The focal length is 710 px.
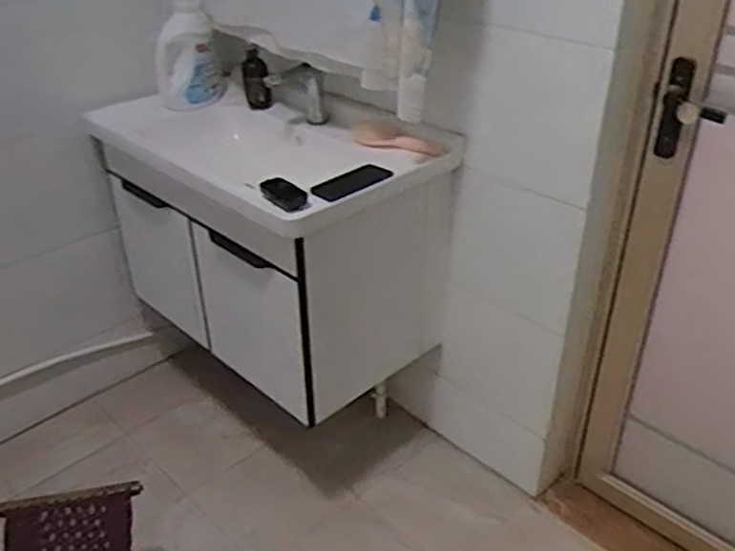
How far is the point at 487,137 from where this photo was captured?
1330mm

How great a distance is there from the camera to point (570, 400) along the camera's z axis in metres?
1.505

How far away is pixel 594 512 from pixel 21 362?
4.416 ft

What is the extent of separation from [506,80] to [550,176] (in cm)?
24.5

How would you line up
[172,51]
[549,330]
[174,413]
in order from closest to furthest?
[172,51], [549,330], [174,413]

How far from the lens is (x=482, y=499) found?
159.6 centimetres

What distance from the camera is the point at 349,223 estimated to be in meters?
1.247

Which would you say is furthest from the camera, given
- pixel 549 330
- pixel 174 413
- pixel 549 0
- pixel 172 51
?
pixel 174 413

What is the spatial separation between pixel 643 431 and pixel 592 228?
1.651ft

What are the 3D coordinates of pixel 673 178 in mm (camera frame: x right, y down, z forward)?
(525, -166, 1227)

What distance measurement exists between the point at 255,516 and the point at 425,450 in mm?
414

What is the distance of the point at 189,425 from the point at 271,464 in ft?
0.802

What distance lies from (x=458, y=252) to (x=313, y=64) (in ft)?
1.549

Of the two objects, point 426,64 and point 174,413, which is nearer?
point 426,64

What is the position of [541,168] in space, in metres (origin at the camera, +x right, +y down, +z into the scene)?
(0.341, -0.210, 1.399)

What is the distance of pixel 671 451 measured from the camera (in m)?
1.512

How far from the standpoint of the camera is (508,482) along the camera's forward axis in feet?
5.281

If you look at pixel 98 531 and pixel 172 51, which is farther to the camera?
pixel 172 51

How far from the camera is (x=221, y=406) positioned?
1786 millimetres

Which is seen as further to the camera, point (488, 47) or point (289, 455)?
point (289, 455)

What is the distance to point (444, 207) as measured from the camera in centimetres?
139.6

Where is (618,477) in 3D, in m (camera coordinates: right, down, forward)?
(0.549, 0.442, 1.566)

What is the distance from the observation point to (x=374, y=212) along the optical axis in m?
1.277
